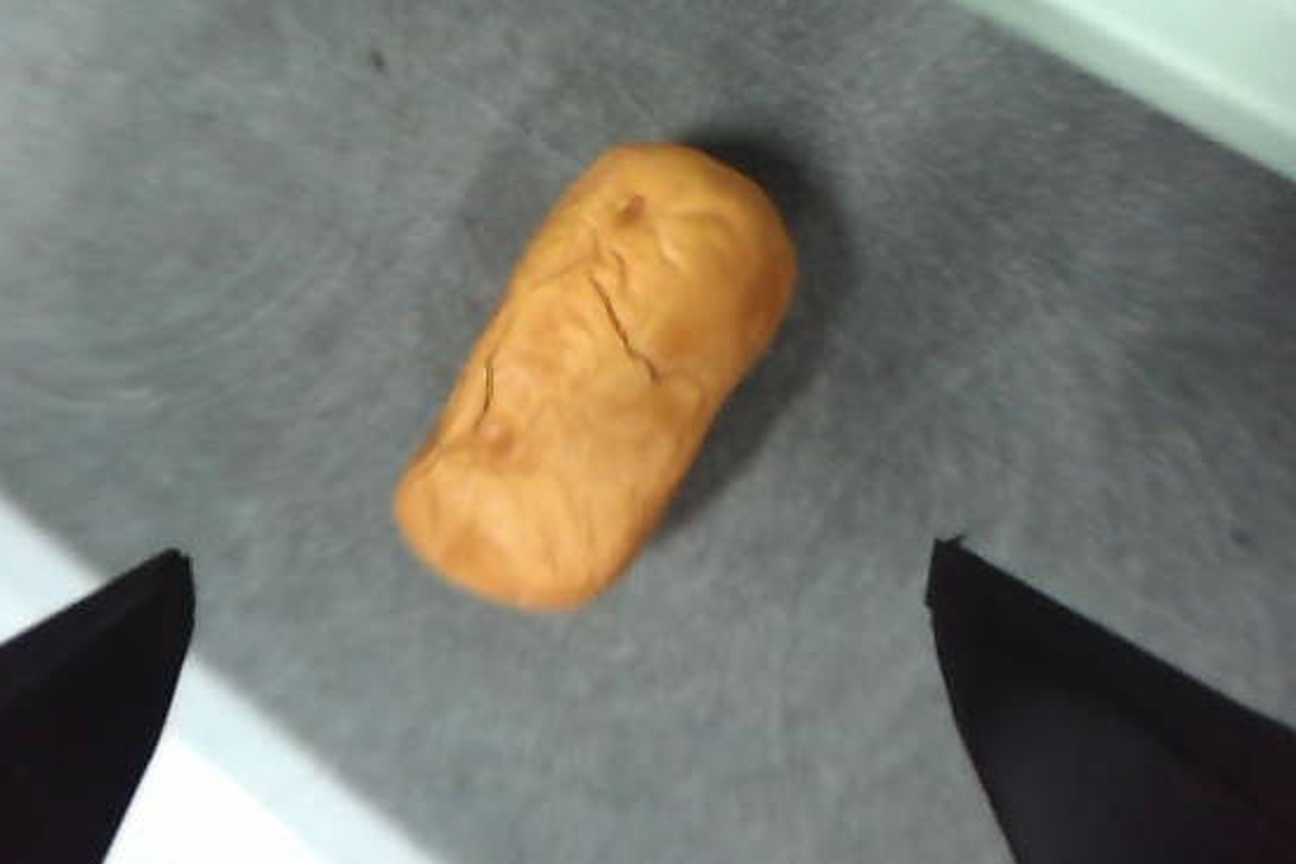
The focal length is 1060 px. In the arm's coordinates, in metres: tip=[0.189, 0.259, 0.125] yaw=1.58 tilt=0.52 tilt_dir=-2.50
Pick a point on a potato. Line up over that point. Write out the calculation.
Potato: at (652, 284)
Spot straight below the gripper: (720, 492)
Offset right in the picture ~ -0.004 m
Offset up in the picture ~ 0.040 m
Picture right, in the arm's axes = (cos(yaw), sin(yaw)) = (cos(1.58), sin(1.58)) = (-0.009, 1.000)
Picture up, in the arm's axes = (-sin(yaw), cos(yaw)) = (-1.000, -0.009)
Move = offset right * picture right + offset up * picture up = -0.004 * (-0.009, 1.000) + 0.040 * (-1.000, -0.009) = (-0.040, -0.004) m
Goal = tip + move = (0.189, 0.259) + (-0.040, -0.004) = (0.149, 0.255) m
Distance to move = sqrt((-0.040)**2 + (-0.004)**2) = 0.040 m
Lined up before moving (within 0.02 m)? 0.040 >= 0.02, so no
